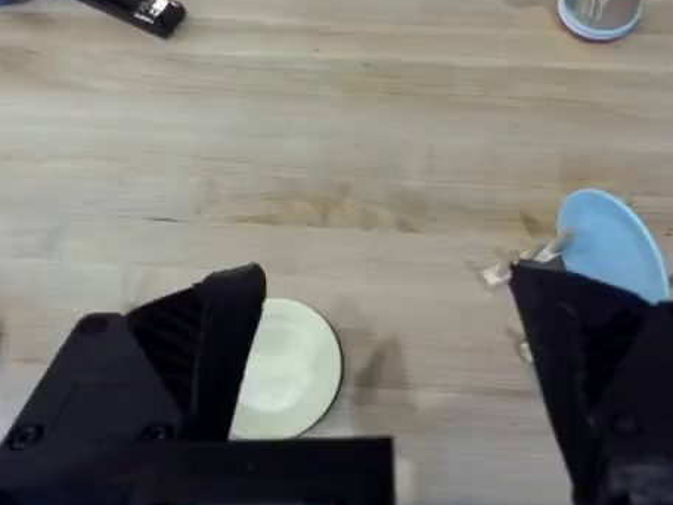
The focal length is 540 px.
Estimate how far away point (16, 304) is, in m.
0.475
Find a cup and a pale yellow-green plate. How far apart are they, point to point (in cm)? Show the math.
Cup: at (599, 5), depth ≈ 51.1 cm
Pale yellow-green plate: at (292, 365), depth ≈ 44.5 cm
Offset across the image ≈ 42.9 cm
Depth offset = 51.1 - 44.5 = 6.6 cm
Total distance = √(offset across the image² + depth offset²) = √(42.9² + 6.6²) = 43.4 cm
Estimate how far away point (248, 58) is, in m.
0.554
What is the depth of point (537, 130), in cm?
51.7
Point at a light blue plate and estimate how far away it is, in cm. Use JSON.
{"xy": [614, 244], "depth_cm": 39.1}
